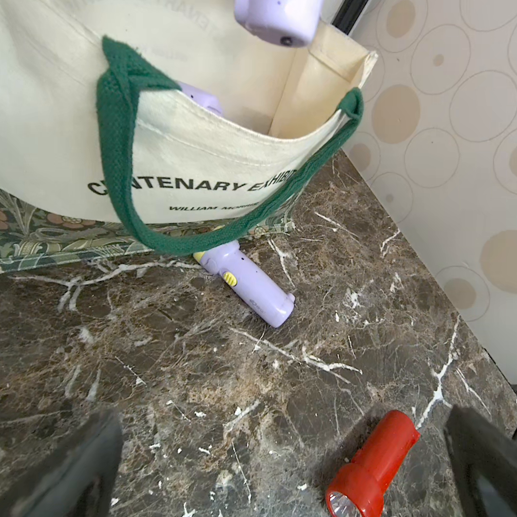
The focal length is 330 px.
- Compute the depth of the red flashlight near (357, 489) in camera coordinates.
- 280 millimetres
- Please estimate how far the lilac flashlight near (279, 6) lies ahead of the gripper tips along its pointing axis.
- 117 millimetres
- pointing at the green handle near (129, 77): required horizontal and vertical move
- Left: 67 millimetres, up: 84 millimetres
- what sideways move puts the gripper in line with the red flashlight near (357, 489)?
- Right: 64 millimetres
- What horizontal-and-vertical displacement aligns the gripper with the lilac flashlight near (279, 6)?
- Left: 2 millimetres, up: 111 millimetres
